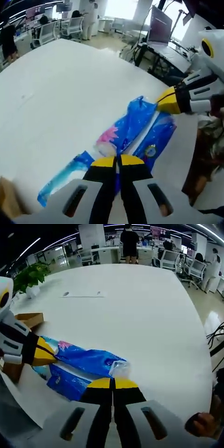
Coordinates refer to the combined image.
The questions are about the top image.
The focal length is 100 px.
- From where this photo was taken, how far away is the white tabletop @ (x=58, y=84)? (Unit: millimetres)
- around 311 mm
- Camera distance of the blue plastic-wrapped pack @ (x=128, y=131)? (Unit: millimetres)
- around 126 mm
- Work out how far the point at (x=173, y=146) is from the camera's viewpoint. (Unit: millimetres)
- around 244 mm
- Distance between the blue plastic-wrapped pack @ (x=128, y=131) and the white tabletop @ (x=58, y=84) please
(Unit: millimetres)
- around 311 mm
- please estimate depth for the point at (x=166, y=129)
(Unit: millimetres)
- around 125 mm
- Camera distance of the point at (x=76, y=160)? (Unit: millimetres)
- around 165 mm
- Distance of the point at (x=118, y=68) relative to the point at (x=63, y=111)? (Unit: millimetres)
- around 304 mm
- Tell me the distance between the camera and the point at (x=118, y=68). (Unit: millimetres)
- around 415 mm
